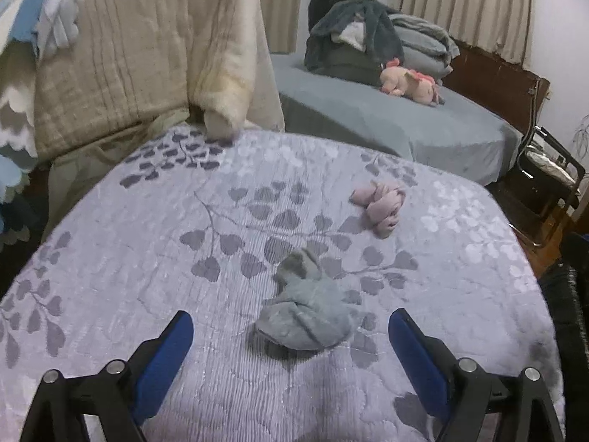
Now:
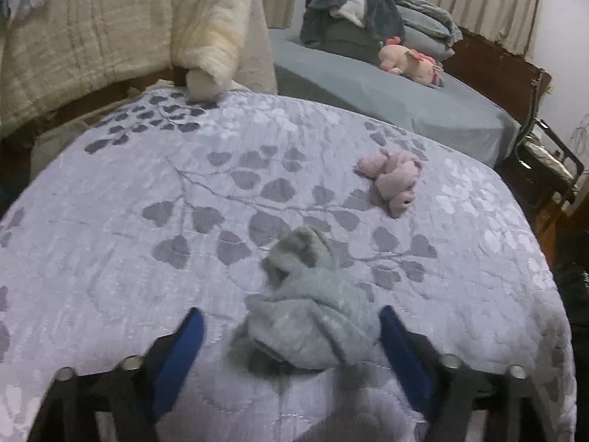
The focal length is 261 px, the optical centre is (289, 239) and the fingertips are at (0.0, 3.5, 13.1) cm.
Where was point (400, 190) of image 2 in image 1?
[385, 216]
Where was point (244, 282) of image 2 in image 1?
[262, 290]
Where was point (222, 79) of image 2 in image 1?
[235, 121]
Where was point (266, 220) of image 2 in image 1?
[277, 244]
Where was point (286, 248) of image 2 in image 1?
[287, 265]
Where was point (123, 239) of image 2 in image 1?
[166, 259]
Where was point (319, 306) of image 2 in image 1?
[297, 305]
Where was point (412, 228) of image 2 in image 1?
[397, 246]
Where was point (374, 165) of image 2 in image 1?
[365, 195]
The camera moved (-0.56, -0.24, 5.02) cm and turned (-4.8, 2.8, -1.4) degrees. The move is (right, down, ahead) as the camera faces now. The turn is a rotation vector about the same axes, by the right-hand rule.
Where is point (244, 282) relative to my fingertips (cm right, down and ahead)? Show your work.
Match in image 1: (262, 290)
Lens distortion: small
With the camera's turn undone = (262, 290) rotated by (4.8, -2.8, 1.4) degrees = (248, 267)
Parallax in y = 267 - 282 = -15 px
Pixels from centre = 267 - 239 = 28 px
Depth = (focal length * move down - pixels from centre * move ahead) / parallax = (261 * (-0.24) - 28 * 5.02) / (-15) = (-62.64 - 140.56) / (-15) = -203.2 / (-15) = 13.5 cm
Right of the camera = (x - centre x) * depth / focal length = (244 - 289) * 13.5 / 261 = -2.3 cm
Down from the camera = (y - centre y) * depth / focal length = (282 - 239) * 13.5 / 261 = 2.2 cm
From the fingertips = (right, down, depth) - fingertips = (-2.3, 2.2, 13.5) - (0.0, 3.5, 13.1) = (-2.3, -1.3, 0.4) cm
Between the fingers? maybe
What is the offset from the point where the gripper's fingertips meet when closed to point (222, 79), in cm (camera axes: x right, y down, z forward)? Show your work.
Match in image 1: (235, 121)
Lens distortion: too large to triangulate
Depth by eye ≈ 25.1 cm
Right of the camera ≈ -7.8 cm
Down from the camera ≈ -18.3 cm
From the fingertips = (right, down, depth) - fingertips = (-7.8, -18.3, 25.1) - (0.0, 3.5, 13.1) = (-7.8, -21.8, 12.0) cm
Between the fingers? no
